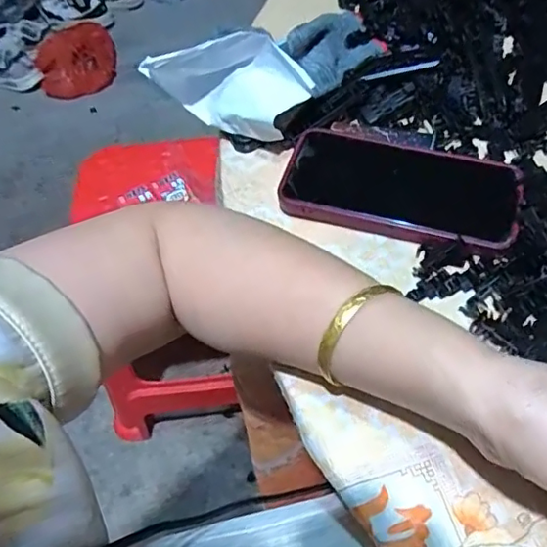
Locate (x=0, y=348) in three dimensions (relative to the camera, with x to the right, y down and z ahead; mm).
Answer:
(-107, 30, 225)

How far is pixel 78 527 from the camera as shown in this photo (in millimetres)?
261

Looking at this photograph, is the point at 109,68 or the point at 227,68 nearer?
the point at 227,68

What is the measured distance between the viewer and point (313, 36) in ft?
1.448

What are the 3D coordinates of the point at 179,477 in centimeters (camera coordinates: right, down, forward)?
(-18.5, 40.7, 112.5)

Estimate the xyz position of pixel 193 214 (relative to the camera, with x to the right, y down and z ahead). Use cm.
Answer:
(-4.5, -3.3, 31.9)

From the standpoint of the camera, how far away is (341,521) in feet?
1.069

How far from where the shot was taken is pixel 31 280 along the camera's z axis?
25.1cm

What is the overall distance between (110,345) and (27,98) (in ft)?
6.388

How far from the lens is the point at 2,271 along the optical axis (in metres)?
0.245

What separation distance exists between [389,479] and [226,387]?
738 millimetres

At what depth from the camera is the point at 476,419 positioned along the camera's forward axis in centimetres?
22.2

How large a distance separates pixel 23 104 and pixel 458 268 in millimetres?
1996

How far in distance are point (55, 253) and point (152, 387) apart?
730mm

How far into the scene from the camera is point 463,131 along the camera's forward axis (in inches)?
16.39

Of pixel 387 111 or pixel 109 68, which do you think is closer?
pixel 387 111

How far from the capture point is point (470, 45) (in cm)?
44.4

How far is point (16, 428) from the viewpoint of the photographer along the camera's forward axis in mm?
213

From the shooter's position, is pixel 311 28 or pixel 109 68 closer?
pixel 311 28

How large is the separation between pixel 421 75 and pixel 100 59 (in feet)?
6.248
